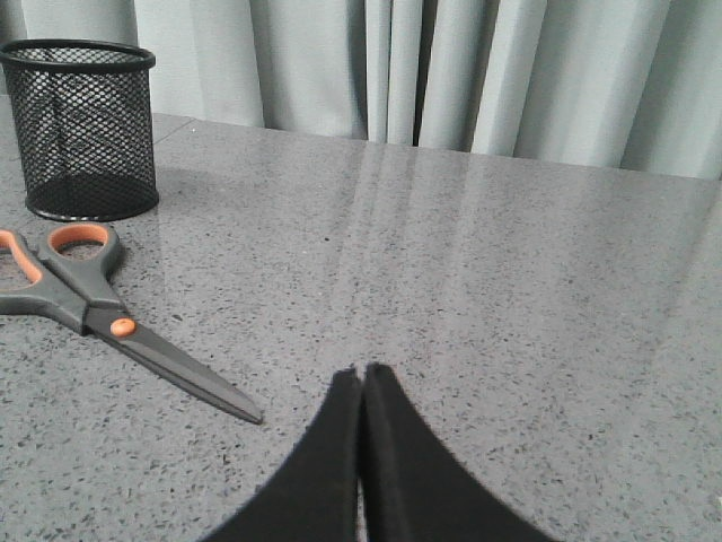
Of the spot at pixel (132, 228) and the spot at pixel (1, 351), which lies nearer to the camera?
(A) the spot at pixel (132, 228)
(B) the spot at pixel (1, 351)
(B) the spot at pixel (1, 351)
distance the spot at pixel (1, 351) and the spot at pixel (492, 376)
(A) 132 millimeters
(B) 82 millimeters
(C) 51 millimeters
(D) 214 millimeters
(D) 214 millimeters
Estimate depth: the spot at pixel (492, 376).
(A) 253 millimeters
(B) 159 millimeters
(A) 253 millimeters
